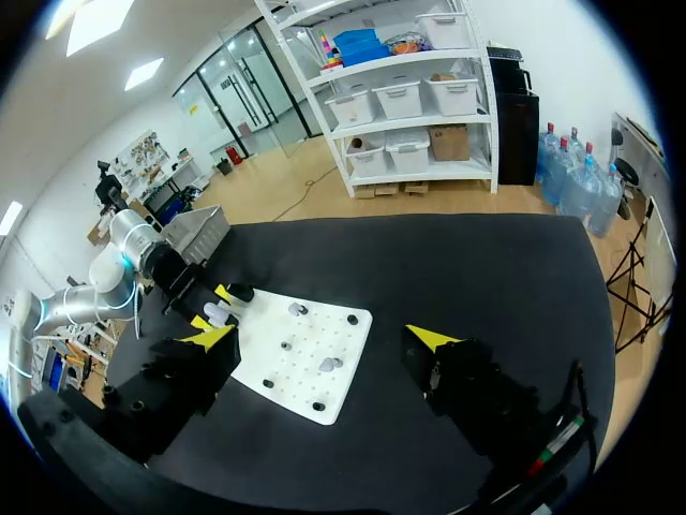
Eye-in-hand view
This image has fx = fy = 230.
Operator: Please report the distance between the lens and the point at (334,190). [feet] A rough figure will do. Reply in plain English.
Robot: Estimated at 7 ft.
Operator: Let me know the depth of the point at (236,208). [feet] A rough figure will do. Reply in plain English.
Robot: About 9 ft.
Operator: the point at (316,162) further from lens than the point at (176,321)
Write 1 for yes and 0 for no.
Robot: 1
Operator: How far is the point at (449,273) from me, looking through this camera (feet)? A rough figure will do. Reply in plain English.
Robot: The point at (449,273) sits about 1 ft away.
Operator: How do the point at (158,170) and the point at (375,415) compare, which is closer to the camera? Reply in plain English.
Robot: The point at (375,415).
